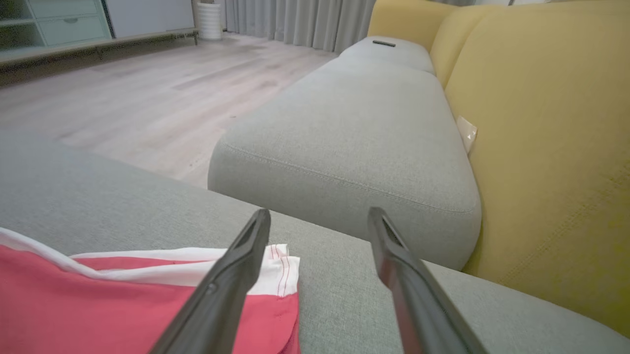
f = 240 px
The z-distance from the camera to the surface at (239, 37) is 10.4 feet.
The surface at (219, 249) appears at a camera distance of 0.8 feet.
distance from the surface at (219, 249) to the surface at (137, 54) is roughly 8.7 feet
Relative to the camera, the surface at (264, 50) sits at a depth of 8.9 feet.
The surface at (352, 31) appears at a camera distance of 9.8 feet.
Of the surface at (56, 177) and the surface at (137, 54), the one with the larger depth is the surface at (137, 54).
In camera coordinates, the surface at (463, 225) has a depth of 1.4 feet.
